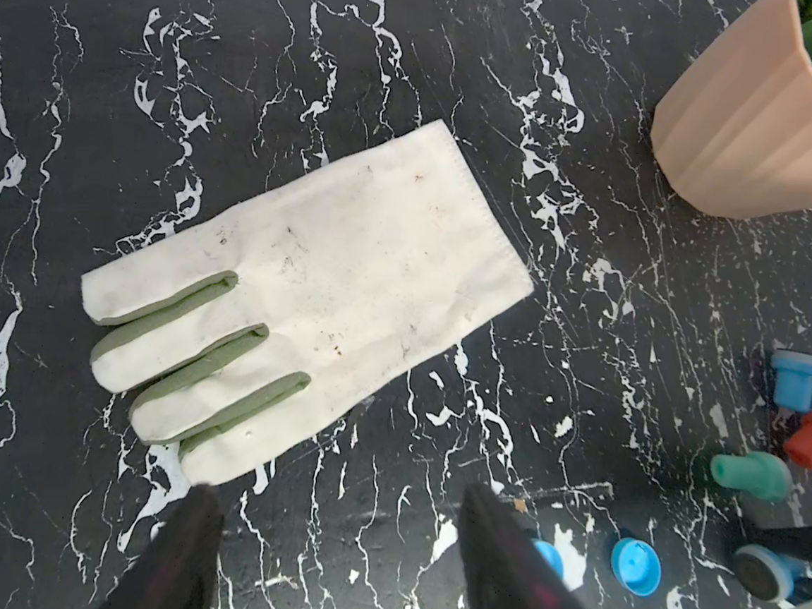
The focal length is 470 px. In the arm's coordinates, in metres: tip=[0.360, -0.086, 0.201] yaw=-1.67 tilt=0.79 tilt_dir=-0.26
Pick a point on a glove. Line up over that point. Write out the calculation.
Glove: pixel (327, 283)
Going straight down, the gripper lands at: (292, 443)
Error right in the picture ≈ 0.018 m
Error up in the picture ≈ 0.086 m
Picture right, in the arm's axes = (cos(yaw), sin(yaw)) = (cos(-1.67), sin(-1.67)) = (-0.099, -0.995)
Picture up, in the arm's axes = (-sin(yaw), cos(yaw)) = (0.995, -0.099)
Move = error right × picture right + error up × picture up = 0.018 × (-0.099, -0.995) + 0.086 × (0.995, -0.099) = (0.084, -0.026) m
New position = tip + move = (0.360, -0.086) + (0.084, -0.026) = (0.444, -0.112) m
Distance to move = √(0.084² + (-0.026)²) = 0.088 m
Already lined up (within 0.02 m)? 0.088 ≥ 0.02, so no
